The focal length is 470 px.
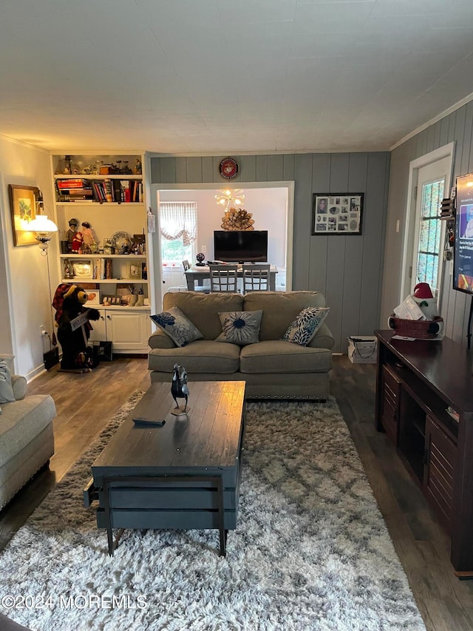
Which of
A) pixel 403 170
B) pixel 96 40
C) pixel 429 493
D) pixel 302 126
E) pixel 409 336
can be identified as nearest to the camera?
pixel 96 40

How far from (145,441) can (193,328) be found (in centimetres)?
213

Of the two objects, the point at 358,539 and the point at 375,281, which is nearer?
the point at 358,539

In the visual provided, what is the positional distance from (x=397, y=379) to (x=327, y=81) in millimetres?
1878

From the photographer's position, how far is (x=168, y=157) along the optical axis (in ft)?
18.3

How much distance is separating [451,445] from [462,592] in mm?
595

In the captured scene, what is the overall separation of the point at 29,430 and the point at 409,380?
91.5 inches

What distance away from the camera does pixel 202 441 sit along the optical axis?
7.79 ft

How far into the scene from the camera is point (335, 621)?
5.96 feet

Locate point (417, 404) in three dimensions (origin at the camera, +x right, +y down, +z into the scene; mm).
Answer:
(1129, 554, 2934)

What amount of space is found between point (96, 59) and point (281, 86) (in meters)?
1.09

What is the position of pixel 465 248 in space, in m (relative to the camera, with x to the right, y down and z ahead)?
(1.41, -0.41, 2.89)

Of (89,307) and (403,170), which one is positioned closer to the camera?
(403,170)

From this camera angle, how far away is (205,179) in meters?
5.62

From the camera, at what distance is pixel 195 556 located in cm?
219

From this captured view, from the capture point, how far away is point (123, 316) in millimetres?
5641

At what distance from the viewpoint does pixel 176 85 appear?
276cm

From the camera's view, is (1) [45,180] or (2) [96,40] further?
(1) [45,180]

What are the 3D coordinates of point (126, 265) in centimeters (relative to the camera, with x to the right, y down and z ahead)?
(-138, -63, 586)

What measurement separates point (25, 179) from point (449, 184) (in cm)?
407

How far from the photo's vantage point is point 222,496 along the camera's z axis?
216 cm

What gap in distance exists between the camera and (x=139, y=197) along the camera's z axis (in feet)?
18.2

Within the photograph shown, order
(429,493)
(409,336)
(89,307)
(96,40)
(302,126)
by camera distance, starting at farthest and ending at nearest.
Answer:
(89,307) → (302,126) → (409,336) → (429,493) → (96,40)
